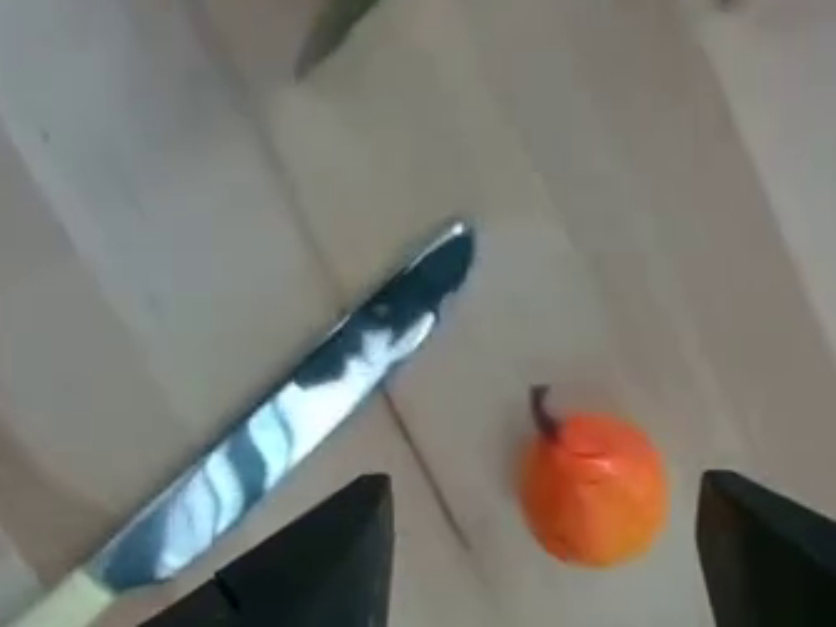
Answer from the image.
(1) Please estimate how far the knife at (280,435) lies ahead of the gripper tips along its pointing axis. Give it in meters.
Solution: 0.060 m
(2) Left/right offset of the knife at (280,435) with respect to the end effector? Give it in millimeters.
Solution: 54 mm to the left
